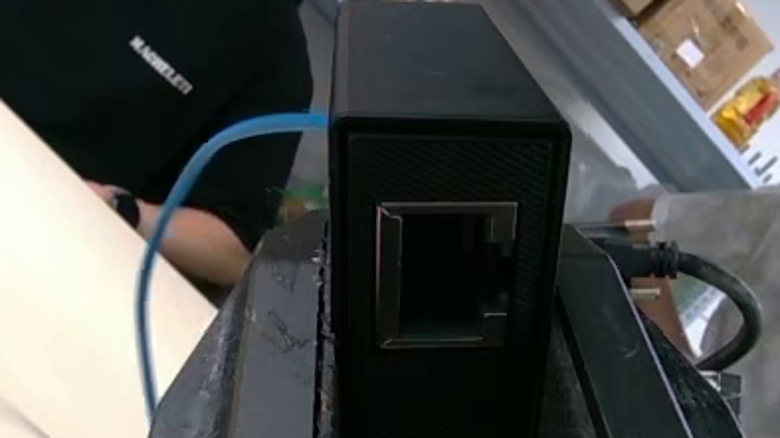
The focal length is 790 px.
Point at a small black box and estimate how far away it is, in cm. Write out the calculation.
Pixel: (450, 145)
Endpoints: (331, 311), (549, 311)
Size in pixels = 549 - 331 = 218 px
True size ~ 2.0 cm
Distance from the camera = focal length * true size / size in pixels = 790 * 2.0 / 218 = 7.2 cm
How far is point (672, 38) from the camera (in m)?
1.639
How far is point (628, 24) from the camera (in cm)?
159.0
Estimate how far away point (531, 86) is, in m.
0.074
